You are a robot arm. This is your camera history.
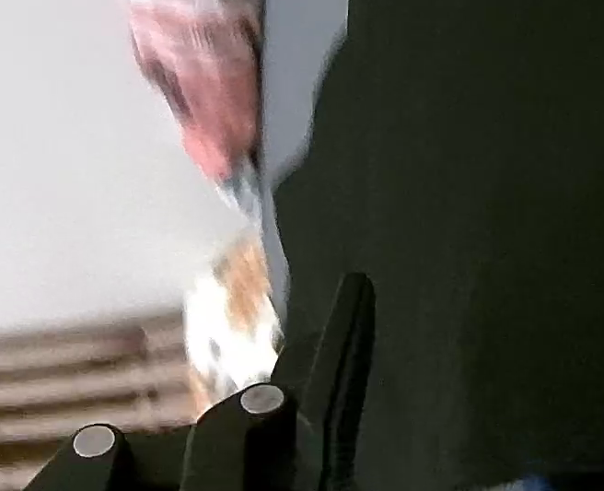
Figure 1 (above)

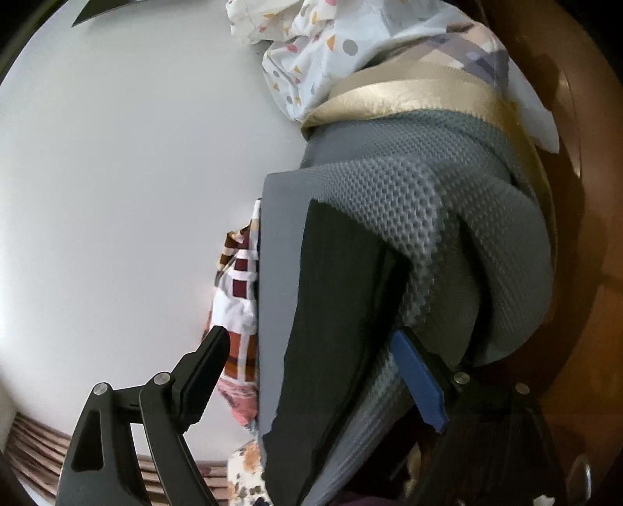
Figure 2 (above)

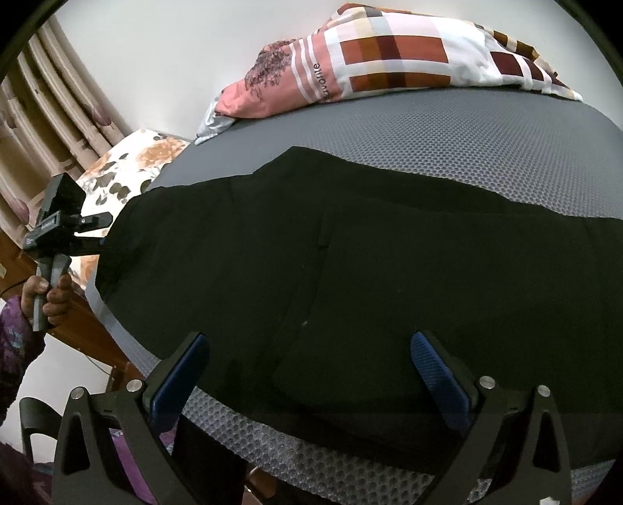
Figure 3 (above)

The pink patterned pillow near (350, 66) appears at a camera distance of 283 mm.
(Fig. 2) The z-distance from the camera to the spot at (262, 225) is 597 mm.
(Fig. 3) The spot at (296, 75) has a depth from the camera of 328 mm.
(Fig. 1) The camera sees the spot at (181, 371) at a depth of 1388 mm.
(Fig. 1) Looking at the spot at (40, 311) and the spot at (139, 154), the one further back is the spot at (40, 311).
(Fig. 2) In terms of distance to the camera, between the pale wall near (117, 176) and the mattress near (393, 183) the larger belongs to the pale wall.
